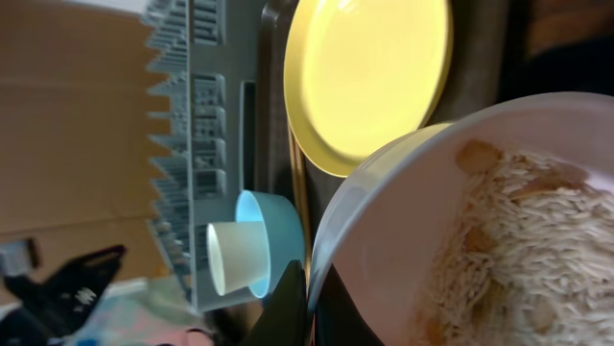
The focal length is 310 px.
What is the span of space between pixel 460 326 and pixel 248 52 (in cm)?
36.3

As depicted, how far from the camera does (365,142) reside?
258 mm

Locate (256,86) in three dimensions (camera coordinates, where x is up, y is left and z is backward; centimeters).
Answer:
(11.0, 6.1, -40.0)

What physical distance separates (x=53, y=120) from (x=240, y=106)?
73.7cm

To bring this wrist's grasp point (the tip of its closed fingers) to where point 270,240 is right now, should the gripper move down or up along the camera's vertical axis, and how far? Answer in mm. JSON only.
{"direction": "down", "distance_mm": 33}

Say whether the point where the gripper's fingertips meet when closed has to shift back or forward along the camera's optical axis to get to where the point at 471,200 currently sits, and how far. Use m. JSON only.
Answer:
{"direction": "forward", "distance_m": 0.038}

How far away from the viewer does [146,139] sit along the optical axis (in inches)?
36.50

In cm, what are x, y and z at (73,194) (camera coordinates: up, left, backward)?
(-6.4, 64.8, -86.6)

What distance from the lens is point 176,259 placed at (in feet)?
1.840

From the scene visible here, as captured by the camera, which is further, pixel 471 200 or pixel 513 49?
pixel 513 49

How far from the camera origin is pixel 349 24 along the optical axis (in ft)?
0.850

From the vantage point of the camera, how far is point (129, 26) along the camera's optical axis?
35.15 inches

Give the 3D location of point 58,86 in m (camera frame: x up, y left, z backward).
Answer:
(0.230, 0.662, -0.829)

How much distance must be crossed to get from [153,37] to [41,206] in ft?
1.970

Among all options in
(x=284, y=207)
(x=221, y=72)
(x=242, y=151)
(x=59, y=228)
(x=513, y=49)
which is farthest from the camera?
(x=59, y=228)

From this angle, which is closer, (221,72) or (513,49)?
(513,49)

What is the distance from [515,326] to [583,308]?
26 mm

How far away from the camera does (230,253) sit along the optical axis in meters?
0.309

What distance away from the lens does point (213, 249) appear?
0.336 meters

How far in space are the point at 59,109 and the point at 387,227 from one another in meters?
1.010

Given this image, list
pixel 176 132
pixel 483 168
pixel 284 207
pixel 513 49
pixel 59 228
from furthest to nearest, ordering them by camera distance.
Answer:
pixel 59 228
pixel 176 132
pixel 284 207
pixel 513 49
pixel 483 168

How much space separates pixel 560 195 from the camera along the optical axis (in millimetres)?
121

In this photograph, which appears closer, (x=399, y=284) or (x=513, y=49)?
(x=399, y=284)

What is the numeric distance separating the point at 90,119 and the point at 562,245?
103.6cm

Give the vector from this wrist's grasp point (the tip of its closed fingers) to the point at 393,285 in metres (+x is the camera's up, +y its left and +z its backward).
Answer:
(-0.016, -0.040, -0.042)

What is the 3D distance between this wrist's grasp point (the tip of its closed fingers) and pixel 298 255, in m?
0.237

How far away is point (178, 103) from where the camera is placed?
75.2 centimetres
